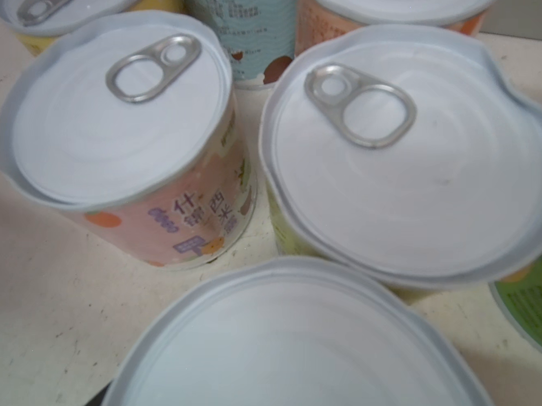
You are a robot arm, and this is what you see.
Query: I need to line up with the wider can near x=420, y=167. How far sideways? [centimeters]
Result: right: 3.9
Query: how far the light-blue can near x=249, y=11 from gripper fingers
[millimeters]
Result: 145
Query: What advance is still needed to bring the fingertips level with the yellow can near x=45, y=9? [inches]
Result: 2.9
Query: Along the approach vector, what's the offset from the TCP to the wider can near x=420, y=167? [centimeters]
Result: 0.5
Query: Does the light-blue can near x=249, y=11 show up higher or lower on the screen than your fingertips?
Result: higher
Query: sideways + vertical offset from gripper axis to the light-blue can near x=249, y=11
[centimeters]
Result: left: 0.6, up: 11.2
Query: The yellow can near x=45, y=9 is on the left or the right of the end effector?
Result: left
